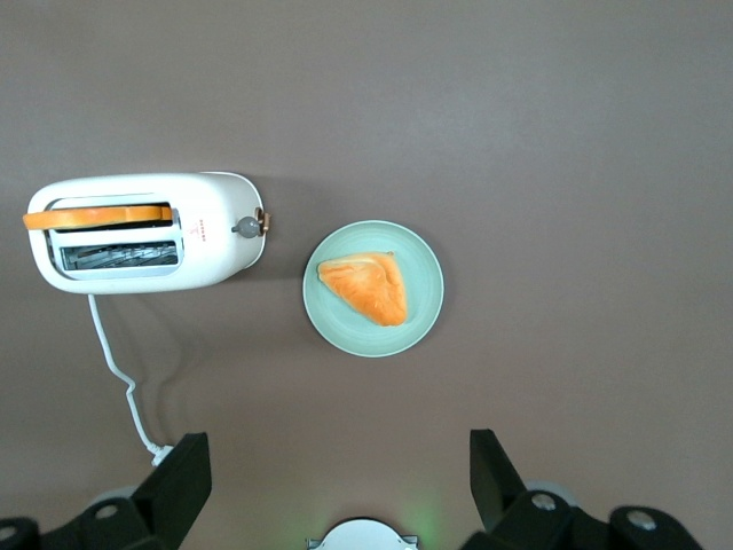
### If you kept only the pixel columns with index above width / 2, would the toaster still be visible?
no

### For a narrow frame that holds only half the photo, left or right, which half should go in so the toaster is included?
left

